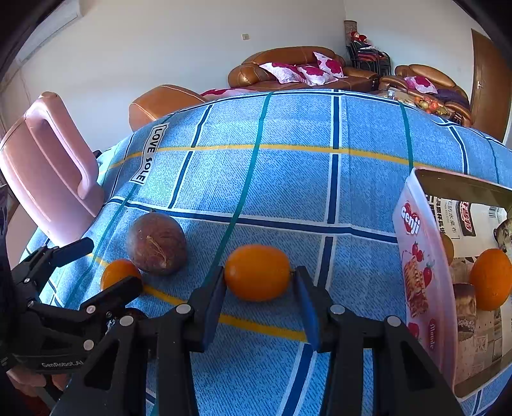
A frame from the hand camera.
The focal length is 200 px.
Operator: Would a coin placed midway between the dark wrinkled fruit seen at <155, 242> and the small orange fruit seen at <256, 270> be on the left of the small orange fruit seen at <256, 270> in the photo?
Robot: Yes
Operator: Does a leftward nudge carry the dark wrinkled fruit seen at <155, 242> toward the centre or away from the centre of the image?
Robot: Away from the centre
